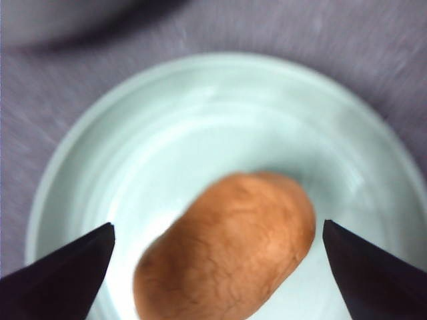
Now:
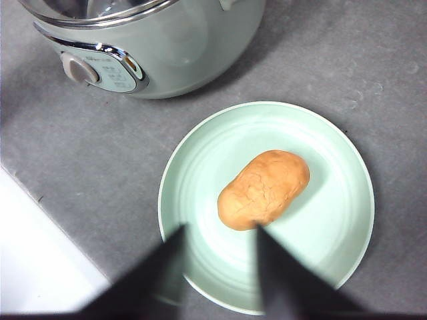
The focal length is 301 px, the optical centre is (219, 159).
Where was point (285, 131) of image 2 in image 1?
[270, 115]
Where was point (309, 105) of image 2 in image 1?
[317, 60]
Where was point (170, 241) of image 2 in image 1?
on the gripper
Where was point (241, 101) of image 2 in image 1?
[188, 51]
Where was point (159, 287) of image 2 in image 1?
on the gripper
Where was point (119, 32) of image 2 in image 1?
out of view
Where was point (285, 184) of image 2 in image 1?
[264, 264]
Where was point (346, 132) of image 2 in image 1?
[386, 118]
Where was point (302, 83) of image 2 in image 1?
[304, 14]
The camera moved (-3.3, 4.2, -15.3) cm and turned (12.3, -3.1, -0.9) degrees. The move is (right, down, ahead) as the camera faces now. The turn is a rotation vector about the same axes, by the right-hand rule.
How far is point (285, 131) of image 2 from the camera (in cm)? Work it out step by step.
In image 1: (270, 115)
Lens distortion: small
With the camera's turn undone = (270, 115) rotated by (-12.3, 3.1, 0.9) degrees = (287, 181)
Disparity in y = 181 − 131 = 50 px
Pixels from centre = 181 − 159 = 22 px
Depth = (focal length × move down − pixels from centre × move ahead) / disparity = (301 × 4.2 − 22 × (-15.3)) / 50 = (1264.2 − (-336.6)) / 50 = 1600.8 / 50 = 32.0 cm
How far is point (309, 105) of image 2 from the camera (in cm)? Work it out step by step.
In image 1: (317, 60)
Lens distortion: small
With the camera's turn undone = (317, 60) rotated by (-12.3, 3.1, 0.9) degrees = (332, 128)
Disparity in x = 332 − 309 = 23 px
Pixels from centre = 332 − 219 = 113 px
Depth = (focal length × move right − pixels from centre × move ahead) / disparity = (301 × (-3.3) − 113 × (-15.3)) / 23 = (-993.3 − (-1728.9)) / 23 = 735.6 / 23 = 32.0 cm
